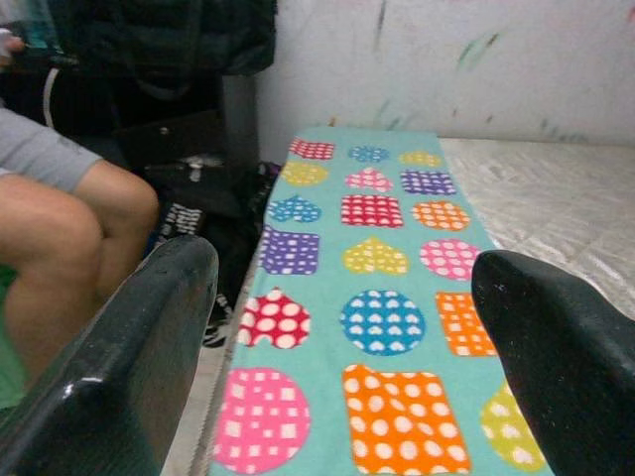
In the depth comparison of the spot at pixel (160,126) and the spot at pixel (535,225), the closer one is the spot at pixel (535,225).
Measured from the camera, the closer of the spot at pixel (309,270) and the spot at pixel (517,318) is the spot at pixel (517,318).
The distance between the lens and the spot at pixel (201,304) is 8.9 centimeters.
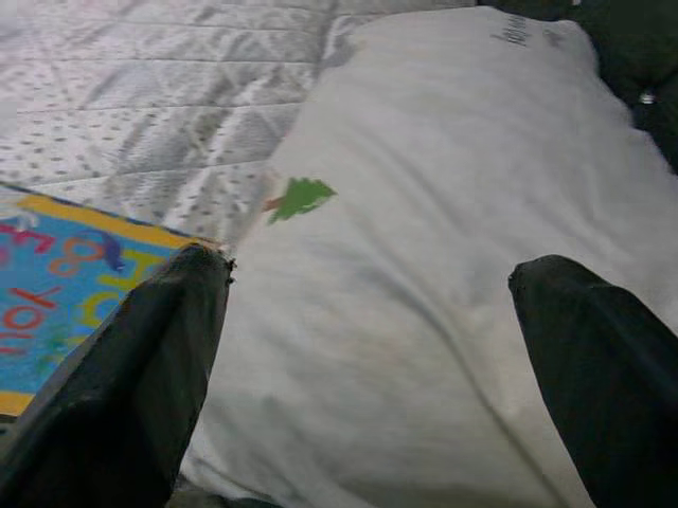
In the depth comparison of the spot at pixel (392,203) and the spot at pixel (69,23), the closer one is the spot at pixel (392,203).
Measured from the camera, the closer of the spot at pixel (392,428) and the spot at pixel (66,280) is the spot at pixel (392,428).
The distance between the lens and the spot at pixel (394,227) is 22.3 centimeters.
